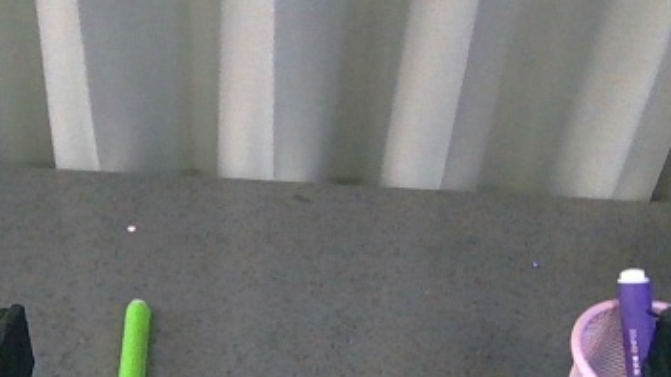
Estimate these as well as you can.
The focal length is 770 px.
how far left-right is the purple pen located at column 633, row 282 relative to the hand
176 mm to the right or so.

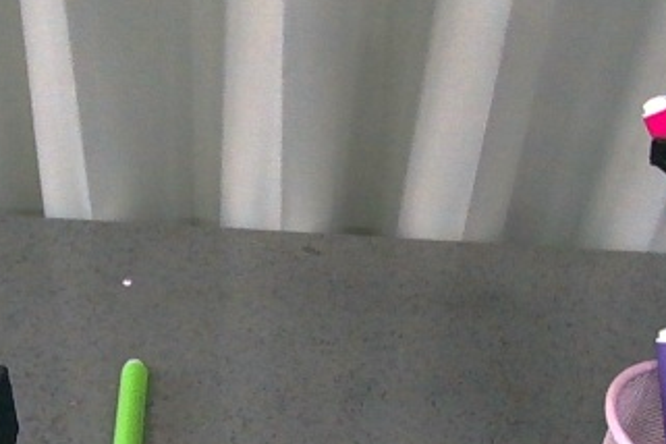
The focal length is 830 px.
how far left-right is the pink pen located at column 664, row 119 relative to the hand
145 mm to the right or so.

